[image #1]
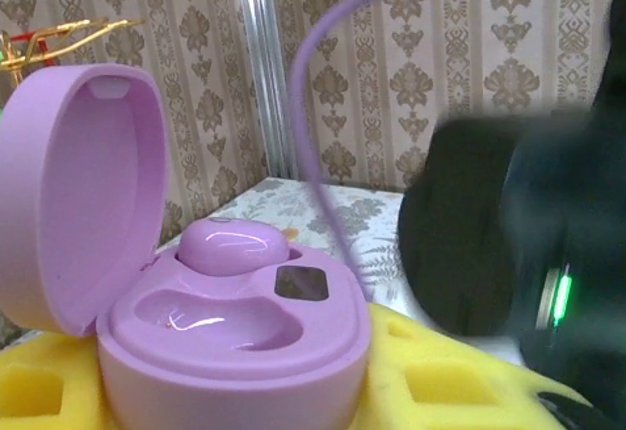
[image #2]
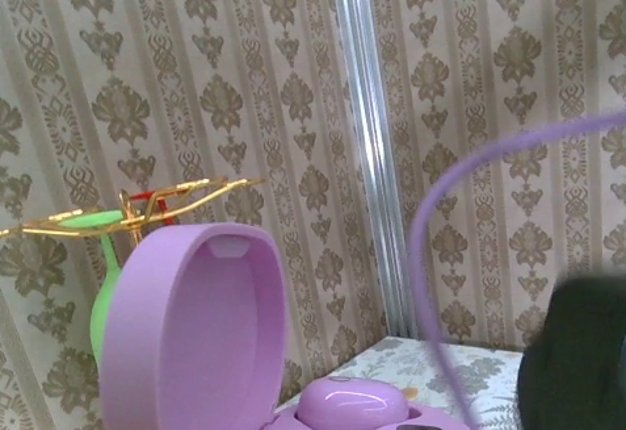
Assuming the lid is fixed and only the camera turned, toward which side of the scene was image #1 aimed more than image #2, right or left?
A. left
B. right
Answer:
B.
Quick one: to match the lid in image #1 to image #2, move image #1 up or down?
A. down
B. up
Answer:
A.
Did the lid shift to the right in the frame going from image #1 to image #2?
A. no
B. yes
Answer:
B.
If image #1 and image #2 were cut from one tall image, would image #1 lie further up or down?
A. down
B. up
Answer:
A.
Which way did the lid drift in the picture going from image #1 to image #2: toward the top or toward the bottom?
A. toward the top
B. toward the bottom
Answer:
B.
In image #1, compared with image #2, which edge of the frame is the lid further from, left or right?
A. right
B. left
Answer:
A.
